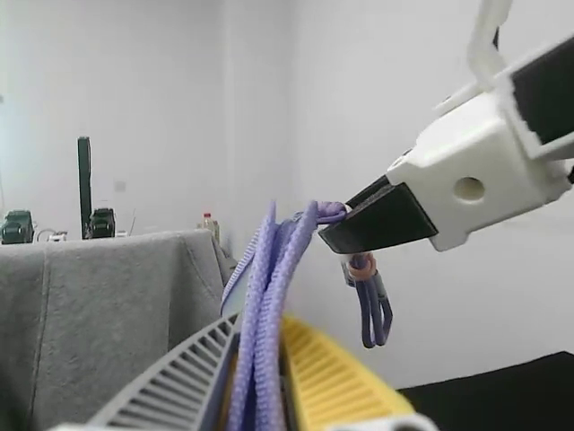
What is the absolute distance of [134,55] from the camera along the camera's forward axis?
217.3 centimetres

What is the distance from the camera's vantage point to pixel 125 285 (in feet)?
1.78

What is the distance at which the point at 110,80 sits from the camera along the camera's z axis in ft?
7.13

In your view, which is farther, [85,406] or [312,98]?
[312,98]

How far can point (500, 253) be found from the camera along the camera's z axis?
3.085ft

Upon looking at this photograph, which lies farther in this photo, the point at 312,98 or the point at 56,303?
the point at 312,98

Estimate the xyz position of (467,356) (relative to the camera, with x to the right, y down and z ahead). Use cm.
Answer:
(48.1, 36.8, 103.7)

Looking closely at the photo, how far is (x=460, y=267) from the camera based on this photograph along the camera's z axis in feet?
3.49

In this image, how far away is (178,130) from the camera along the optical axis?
220.8 cm

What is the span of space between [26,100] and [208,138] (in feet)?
3.22

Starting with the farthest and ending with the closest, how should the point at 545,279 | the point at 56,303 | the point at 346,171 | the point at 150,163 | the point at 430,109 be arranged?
the point at 150,163, the point at 346,171, the point at 430,109, the point at 545,279, the point at 56,303

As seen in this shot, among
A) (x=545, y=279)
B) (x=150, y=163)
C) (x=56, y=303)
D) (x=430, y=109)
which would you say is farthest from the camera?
(x=150, y=163)

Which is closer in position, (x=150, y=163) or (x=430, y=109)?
(x=430, y=109)

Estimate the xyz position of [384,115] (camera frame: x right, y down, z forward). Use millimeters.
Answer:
(358, -322, 1374)

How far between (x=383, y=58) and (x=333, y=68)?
1.101 ft

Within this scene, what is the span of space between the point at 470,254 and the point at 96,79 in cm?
201.1

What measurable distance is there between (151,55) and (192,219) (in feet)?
2.95

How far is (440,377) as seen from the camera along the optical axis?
113.8cm

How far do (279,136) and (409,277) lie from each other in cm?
107.9

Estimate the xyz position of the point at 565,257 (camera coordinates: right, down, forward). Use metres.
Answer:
(0.557, 0.089, 0.790)

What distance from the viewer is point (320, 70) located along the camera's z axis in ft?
5.84

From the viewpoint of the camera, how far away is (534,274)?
0.85 meters

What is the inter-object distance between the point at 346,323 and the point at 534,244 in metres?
0.95
